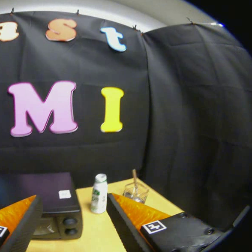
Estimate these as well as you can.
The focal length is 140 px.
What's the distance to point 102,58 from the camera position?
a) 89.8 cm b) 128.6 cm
a)
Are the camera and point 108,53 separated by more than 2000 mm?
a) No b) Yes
a)
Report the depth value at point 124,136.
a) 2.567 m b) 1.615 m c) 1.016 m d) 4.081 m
c)
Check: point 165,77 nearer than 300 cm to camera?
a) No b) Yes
b)
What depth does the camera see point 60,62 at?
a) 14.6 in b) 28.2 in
b)
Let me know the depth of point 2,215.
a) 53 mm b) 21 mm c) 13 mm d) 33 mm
a)
